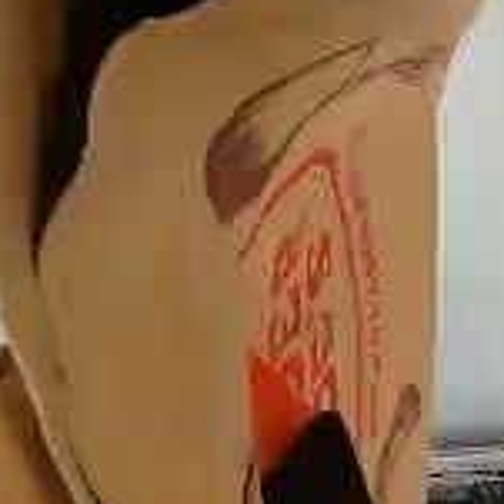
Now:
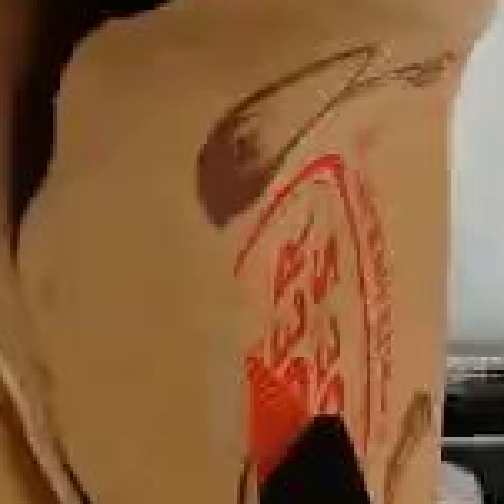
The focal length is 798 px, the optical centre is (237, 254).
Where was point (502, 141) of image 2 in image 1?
[500, 185]
